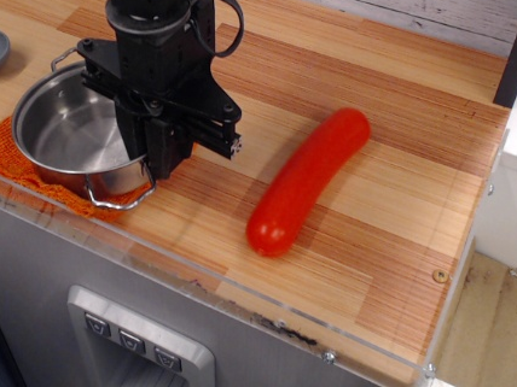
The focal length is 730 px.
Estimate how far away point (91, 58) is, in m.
0.393
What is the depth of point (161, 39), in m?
0.343
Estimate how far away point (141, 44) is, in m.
0.350
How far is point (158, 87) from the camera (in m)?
0.363
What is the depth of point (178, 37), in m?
0.355
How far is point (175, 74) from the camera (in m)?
0.367
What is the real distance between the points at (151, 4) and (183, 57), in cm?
4.3
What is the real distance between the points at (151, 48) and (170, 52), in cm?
1.1
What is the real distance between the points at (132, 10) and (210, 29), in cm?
5.4
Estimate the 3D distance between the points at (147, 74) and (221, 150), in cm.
5.4
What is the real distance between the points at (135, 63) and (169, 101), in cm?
2.5
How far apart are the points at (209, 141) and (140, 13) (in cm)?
7.8
